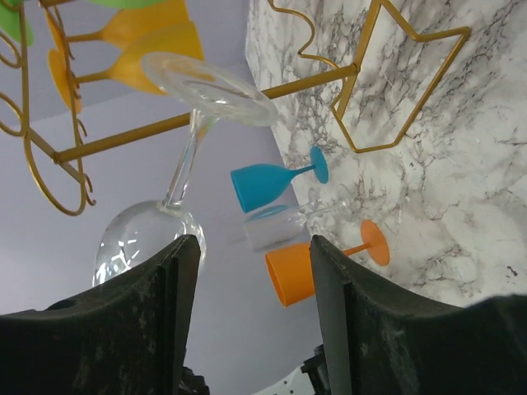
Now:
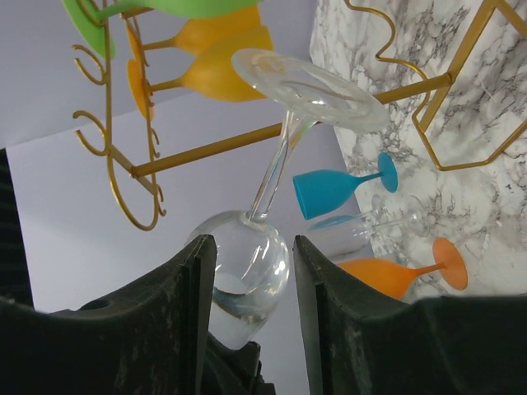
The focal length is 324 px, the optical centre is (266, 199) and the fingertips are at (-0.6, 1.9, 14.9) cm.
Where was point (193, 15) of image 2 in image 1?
[119, 6]
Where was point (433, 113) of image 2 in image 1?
[346, 101]
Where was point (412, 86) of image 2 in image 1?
[321, 76]
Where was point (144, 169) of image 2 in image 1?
[68, 155]
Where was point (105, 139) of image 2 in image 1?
[22, 121]
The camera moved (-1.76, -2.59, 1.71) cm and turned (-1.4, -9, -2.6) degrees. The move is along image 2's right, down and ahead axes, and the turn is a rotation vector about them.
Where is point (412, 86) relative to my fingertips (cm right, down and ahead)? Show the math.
Same point in image 1: (321, 76)
Lens distortion: small, but the parallax is too slight for a reliable depth
Estimated depth ≈ 27.2 cm
Right of the camera ≈ 12.5 cm
Down from the camera ≈ -9.6 cm
From the fingertips = (right, down, depth) - fingertips = (12.5, -9.6, 27.2) - (-0.6, 1.9, 14.9) = (13.1, -11.5, 12.3) cm
If I closed now, would that point be between the fingertips? no
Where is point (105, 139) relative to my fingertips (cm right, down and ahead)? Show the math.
Same point in image 1: (22, 121)
Lens distortion: small
Corrected for the turn = (22, 121) rotated by (1.4, 9, 2.6) degrees = (96, 111)
Disparity in y = 111 - 139 = -28 px
Pixels from centre = 111 - 199 = -88 px
Depth = (focal length · move down - pixels from centre · move ahead) / disparity = (324 · (-2.59) - (-88) · 1.71) / (-28) = (-839.16 - (-150.48)) / (-28) = -688.68 / (-28) = 24.6 cm
Right of the camera = (x - centre x) · depth / focal length = (105 - 266) · 24.6 / 324 = -12.2 cm
Down from the camera = (y - centre y) · depth / focal length = (139 - 199) · 24.6 / 324 = -4.6 cm
From the fingertips = (right, down, depth) - fingertips = (-12.2, -4.6, 24.6) - (-0.6, 1.9, 14.9) = (-11.6, -6.5, 9.7) cm
If I closed now, would that point be between the fingertips? no
